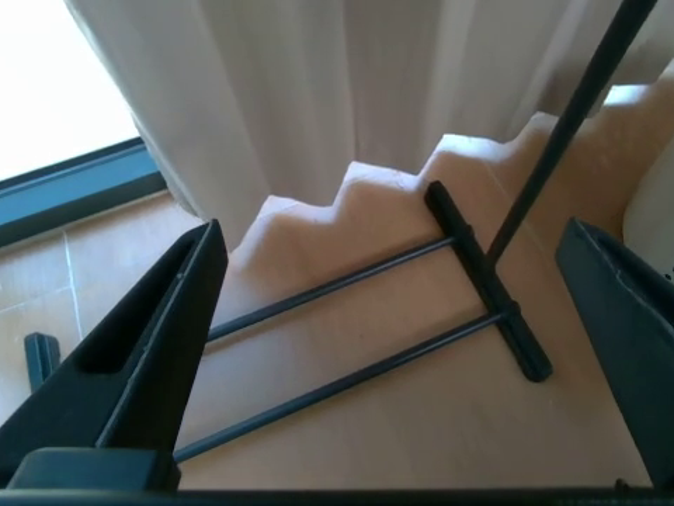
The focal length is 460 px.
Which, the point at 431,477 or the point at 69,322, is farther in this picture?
the point at 69,322

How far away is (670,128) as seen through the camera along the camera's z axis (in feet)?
3.159

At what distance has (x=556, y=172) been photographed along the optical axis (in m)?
0.929

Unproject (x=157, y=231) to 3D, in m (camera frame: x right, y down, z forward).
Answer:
(-0.347, -0.042, 0.907)

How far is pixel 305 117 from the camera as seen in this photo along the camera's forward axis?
654 millimetres

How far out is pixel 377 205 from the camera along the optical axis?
0.915 metres

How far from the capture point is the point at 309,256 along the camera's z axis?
0.872 meters

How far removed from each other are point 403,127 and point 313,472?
1.927 feet

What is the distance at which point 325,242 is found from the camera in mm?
883

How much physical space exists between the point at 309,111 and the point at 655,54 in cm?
77.0

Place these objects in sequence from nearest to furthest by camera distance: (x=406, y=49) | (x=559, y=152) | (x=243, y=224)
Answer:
(x=559, y=152), (x=406, y=49), (x=243, y=224)

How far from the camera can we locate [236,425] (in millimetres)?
732

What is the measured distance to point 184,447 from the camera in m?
0.724

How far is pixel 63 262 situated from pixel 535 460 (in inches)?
35.54

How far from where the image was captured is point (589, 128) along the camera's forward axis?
977mm

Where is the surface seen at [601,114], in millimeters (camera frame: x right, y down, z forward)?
(599, -313, 993)

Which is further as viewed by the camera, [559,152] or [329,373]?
[329,373]

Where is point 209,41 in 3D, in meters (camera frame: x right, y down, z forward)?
(-0.154, -0.258, 0.564)

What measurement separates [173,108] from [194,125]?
0.049 metres

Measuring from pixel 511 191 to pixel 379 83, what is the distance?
0.377m

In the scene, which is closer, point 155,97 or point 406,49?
point 155,97

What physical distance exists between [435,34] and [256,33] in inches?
10.01

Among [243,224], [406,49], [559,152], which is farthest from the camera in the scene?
[243,224]
